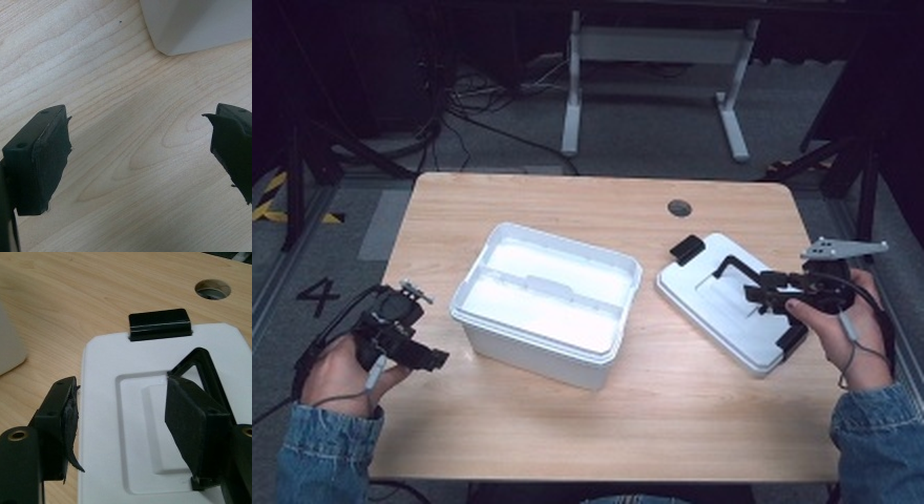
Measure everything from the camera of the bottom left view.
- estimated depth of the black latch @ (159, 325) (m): 0.245
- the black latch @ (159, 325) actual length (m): 0.063
